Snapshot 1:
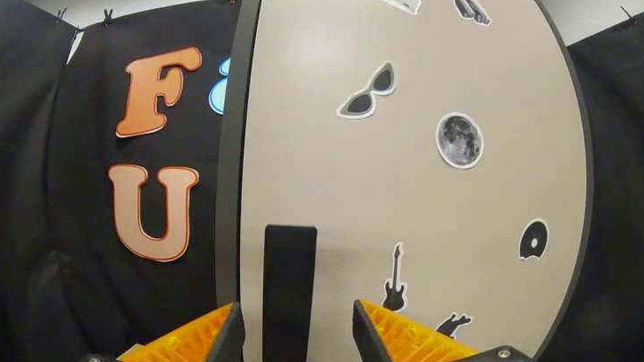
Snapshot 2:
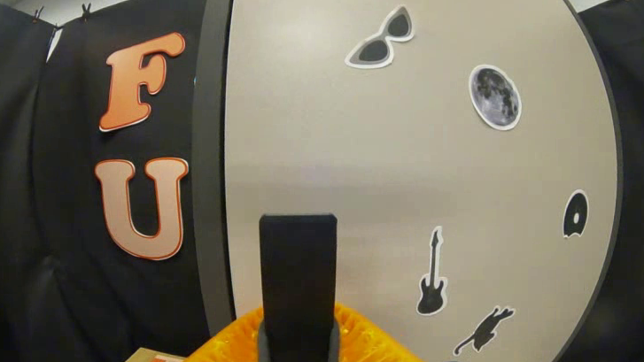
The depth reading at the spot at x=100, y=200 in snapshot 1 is 64.0 centimetres.
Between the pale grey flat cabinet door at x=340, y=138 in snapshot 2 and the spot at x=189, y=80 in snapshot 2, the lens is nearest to the pale grey flat cabinet door at x=340, y=138 in snapshot 2.
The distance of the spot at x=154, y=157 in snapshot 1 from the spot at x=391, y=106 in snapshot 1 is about 65.8 centimetres.
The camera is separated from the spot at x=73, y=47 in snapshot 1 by 67.7 centimetres.
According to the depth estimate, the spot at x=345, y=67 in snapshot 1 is 20.5 centimetres from the camera.
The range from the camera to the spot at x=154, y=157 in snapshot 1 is 65.5 centimetres.
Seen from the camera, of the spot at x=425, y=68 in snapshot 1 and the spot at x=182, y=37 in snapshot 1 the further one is the spot at x=182, y=37 in snapshot 1.
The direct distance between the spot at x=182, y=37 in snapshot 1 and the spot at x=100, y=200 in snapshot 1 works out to 61.1 centimetres.
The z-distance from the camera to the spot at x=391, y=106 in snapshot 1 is 20.3 centimetres.
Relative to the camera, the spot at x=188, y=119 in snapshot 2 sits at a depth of 60.2 centimetres.
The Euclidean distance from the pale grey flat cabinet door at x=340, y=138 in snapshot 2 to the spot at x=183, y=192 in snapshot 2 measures 53.3 centimetres.
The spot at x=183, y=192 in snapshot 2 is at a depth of 58.6 centimetres.
